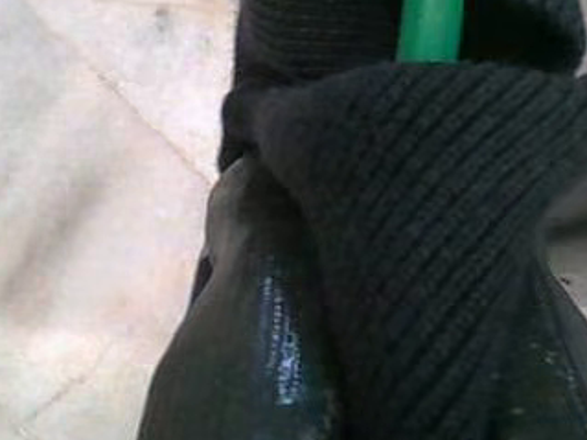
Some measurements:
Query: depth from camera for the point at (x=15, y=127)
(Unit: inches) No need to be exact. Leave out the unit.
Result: 32
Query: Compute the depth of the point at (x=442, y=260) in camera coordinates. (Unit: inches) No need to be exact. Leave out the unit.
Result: 2
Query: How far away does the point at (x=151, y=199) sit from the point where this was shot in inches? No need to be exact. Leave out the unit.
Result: 32
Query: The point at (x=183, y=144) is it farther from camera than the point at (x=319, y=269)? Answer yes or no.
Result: Yes.
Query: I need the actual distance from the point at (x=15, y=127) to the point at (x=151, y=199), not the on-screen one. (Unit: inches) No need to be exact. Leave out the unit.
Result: 7
